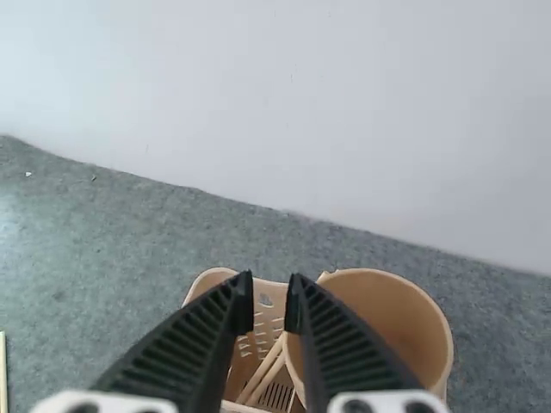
[request] Of point x=405, y=75 and point x=139, y=353, which is a longer way from the camera? Answer in a sentence.
[reply] Of point x=405, y=75 and point x=139, y=353, the camera is farther from point x=405, y=75.
[request] Measure the straight-line distance from point x=316, y=104 to point x=90, y=17. (Unit: cm) Answer in a sentence.
[reply] The segment joining point x=316, y=104 and point x=90, y=17 has a length of 24.1 cm.
[request] Report the depth value at point x=90, y=17. (Unit: cm) Answer in a sentence.
[reply] Point x=90, y=17 sits 39.2 cm from the camera.
[request] How far is point x=349, y=92 from me, looking through this camera (cm)? Answer in a sentence.
[reply] Point x=349, y=92 is at a depth of 37.1 cm.
[request] Point x=138, y=56 is how far from the camera (cm)? Answer in a sentence.
[reply] From where the picture was taken, point x=138, y=56 is about 41.2 cm away.
[request] the camera and point x=316, y=104 less than 20 cm apart?
[reply] nope
[request] Estimate how far from the lens point x=451, y=138 is. (Unit: cm) Answer in a sentence.
[reply] Point x=451, y=138 appears at a camera distance of 37.1 cm.
